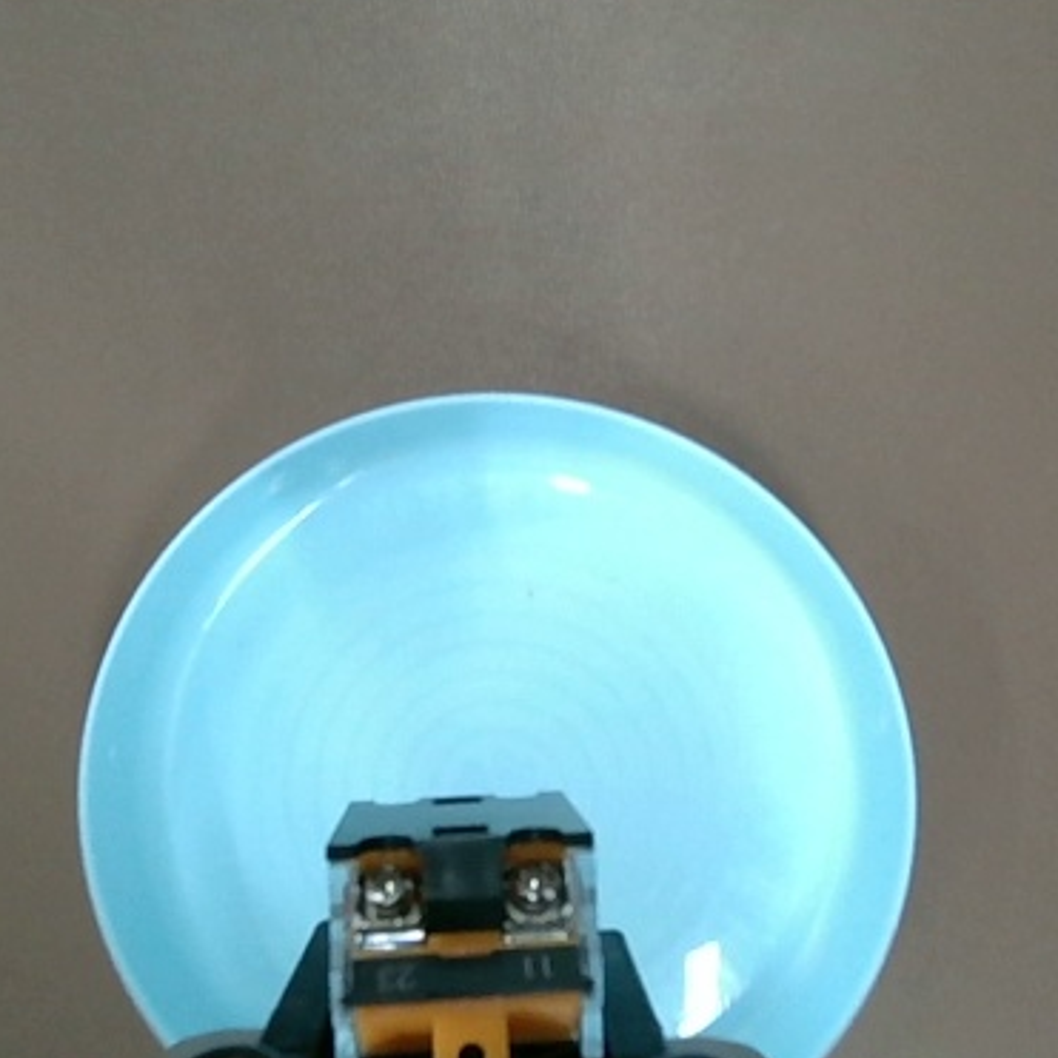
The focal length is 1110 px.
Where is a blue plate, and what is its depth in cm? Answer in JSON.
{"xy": [460, 594], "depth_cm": 25.5}
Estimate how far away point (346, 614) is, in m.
0.26
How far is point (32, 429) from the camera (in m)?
0.26
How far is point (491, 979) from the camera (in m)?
0.12
